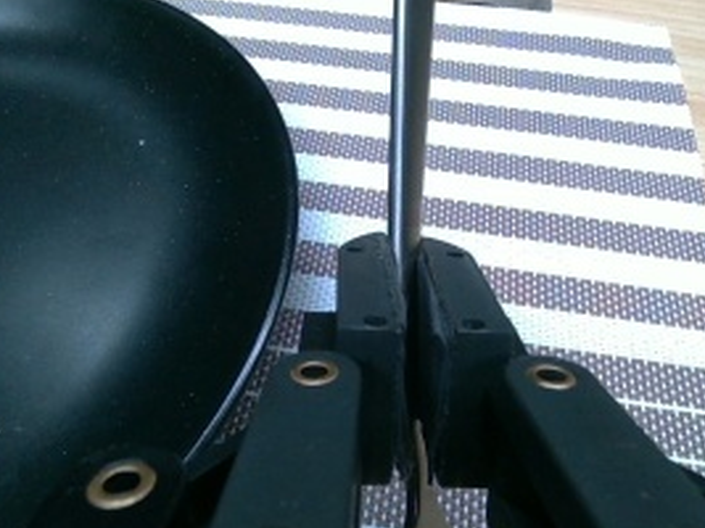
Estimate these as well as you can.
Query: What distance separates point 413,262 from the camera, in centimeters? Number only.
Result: 10.1
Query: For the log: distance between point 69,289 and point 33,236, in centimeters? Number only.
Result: 2.2
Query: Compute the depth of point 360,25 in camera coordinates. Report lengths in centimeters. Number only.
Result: 22.3
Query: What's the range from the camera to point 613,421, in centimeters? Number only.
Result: 6.4
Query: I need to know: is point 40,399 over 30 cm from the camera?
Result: No
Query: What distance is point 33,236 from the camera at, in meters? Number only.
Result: 0.154
